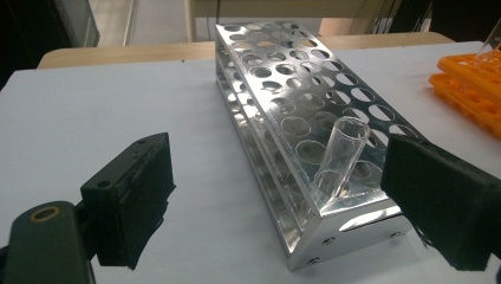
Prompt: Which side should I shove the test tube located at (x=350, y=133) from, left or right, so it slides out of the frame across the more distant side edge?
Response: Right.

Prompt: Would it be wrong to call the shiny perforated metal rack located at (x=290, y=85) the larger one compared with the test tube?
Response: No.

Prompt: Would placing the test tube require more free space than placing the shiny perforated metal rack located at (x=290, y=85)?
Response: No.

Prompt: Does the right side of the frame lie nearer to the test tube than the left side does?
Response: Yes.

